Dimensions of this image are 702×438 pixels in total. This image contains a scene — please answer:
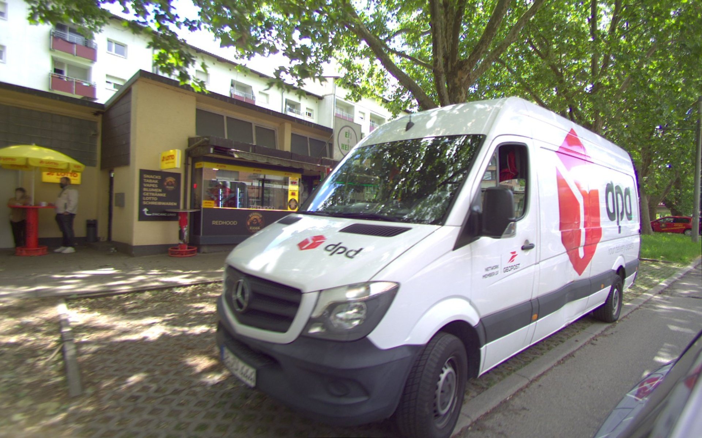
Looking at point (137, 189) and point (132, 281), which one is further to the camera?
point (137, 189)

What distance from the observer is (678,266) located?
1056 cm

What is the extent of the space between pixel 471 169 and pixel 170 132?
8.65 m

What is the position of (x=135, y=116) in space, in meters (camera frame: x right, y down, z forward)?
(-4.98, -2.22, 8.57)

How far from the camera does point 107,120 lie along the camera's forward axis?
9.90 m

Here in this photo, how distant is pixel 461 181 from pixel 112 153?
10026mm

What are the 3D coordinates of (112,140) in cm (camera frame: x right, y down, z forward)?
(-623, -191, 966)

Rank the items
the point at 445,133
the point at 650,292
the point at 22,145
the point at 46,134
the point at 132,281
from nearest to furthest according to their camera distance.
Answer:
the point at 445,133
the point at 132,281
the point at 650,292
the point at 22,145
the point at 46,134

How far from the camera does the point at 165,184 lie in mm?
9075

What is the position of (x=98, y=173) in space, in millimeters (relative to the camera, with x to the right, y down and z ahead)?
(-6981, -1133, 10246)

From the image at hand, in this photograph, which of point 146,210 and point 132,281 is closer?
point 132,281

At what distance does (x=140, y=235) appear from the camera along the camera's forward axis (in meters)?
8.67

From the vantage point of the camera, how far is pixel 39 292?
5201mm

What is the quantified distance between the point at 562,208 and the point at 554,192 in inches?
10.5

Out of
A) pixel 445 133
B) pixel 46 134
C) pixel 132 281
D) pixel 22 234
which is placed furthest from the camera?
pixel 46 134

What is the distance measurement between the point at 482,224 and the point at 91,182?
11.3m

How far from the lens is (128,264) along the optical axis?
7.62 meters

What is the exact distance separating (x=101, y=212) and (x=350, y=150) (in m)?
9.42

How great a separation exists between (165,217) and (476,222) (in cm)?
853

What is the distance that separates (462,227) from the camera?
2440 millimetres

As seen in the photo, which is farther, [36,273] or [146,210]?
[146,210]

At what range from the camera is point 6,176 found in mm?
8997

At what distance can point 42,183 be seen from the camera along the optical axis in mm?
9452
